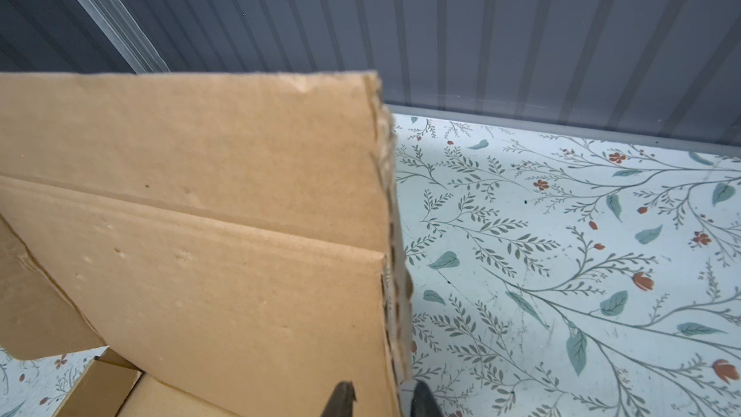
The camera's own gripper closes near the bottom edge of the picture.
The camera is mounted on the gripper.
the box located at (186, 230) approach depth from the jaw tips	4.1 cm
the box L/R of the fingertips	left
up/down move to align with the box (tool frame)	up 3.5 cm
